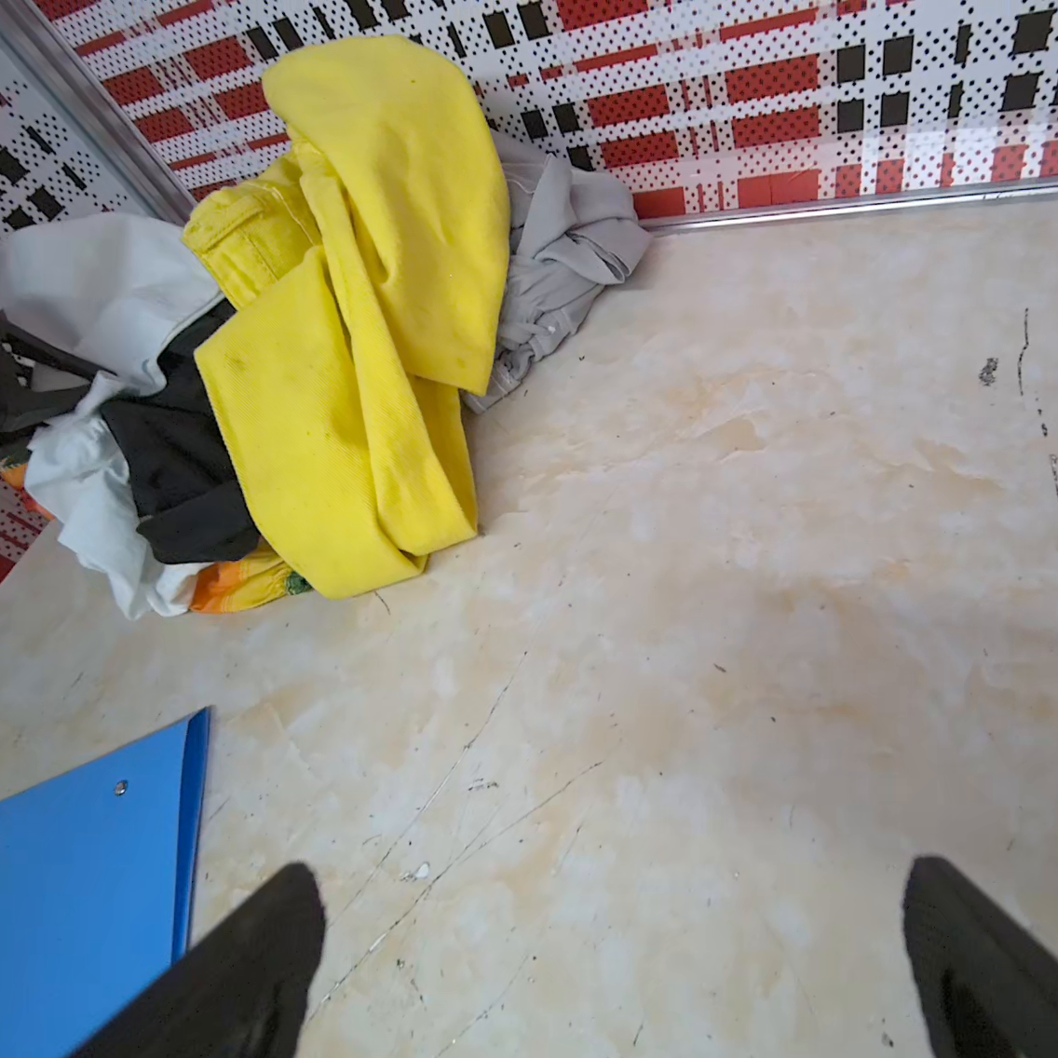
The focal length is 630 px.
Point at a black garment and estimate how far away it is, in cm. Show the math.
Location: (196, 525)
Edges: (165, 348), (190, 561)
Size in the image = √((190 − 165)² + (561 − 348)²) = 214 px
True size ≈ 12.1 cm
Distance = focal length × true size / size in the image = 630 × 12.1 / 214 = 35.6 cm
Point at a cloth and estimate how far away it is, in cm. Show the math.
Location: (358, 250)
Edges: (217, 331), (500, 302)
Size in the image = √((500 − 217)² + (331 − 302)²) = 284 px
True size ≈ 15.5 cm
Distance = focal length × true size / size in the image = 630 × 15.5 / 284 = 34.4 cm
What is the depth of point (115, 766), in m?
0.375
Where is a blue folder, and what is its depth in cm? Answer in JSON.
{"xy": [65, 887], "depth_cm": 34.2}
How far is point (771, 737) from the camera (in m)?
0.286
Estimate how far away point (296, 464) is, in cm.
34.8
